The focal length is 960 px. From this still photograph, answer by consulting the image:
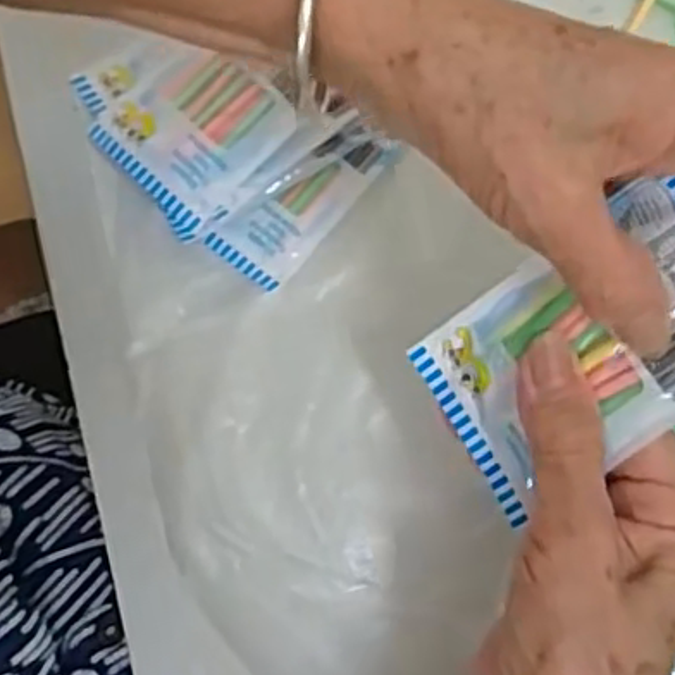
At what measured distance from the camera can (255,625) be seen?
1.187ft

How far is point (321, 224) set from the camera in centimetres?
39.6

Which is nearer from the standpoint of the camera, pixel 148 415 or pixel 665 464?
pixel 665 464

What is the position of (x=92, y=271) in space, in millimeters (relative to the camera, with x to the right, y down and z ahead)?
(-101, -28, 400)

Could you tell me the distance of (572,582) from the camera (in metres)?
0.252

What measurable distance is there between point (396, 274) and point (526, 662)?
0.175 m

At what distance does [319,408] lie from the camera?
1.241ft

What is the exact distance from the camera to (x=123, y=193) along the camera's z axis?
1.337ft

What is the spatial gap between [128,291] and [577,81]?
0.223 m

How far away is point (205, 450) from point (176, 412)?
1.8cm

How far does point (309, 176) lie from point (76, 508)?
0.546 ft

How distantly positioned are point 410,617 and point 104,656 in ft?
0.379

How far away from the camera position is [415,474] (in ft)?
1.217

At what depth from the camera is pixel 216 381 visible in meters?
0.380

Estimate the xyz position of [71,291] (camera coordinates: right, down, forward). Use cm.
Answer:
(-10.9, -1.9, 39.9)

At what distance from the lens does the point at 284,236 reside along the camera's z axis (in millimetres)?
393

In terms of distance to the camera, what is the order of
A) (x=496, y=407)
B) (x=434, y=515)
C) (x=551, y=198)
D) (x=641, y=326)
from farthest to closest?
1. (x=434, y=515)
2. (x=496, y=407)
3. (x=641, y=326)
4. (x=551, y=198)

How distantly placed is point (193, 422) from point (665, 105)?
0.222 metres

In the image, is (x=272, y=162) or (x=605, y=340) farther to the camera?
(x=272, y=162)

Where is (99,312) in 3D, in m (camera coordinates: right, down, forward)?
(-0.095, -0.011, 0.391)

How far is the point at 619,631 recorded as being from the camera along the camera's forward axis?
0.249 metres

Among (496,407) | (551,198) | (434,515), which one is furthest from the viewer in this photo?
(434,515)

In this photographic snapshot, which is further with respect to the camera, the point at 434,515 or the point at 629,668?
the point at 434,515
